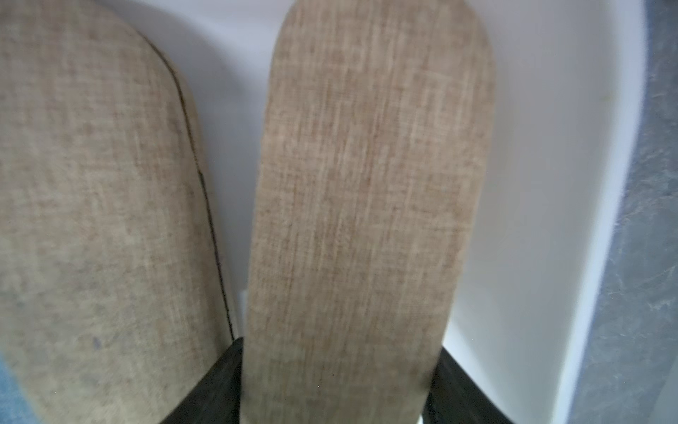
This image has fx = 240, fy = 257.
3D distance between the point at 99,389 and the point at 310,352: 3.0 inches
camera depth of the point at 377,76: 2.3 inches
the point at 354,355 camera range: 2.8 inches
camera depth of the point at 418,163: 2.4 inches
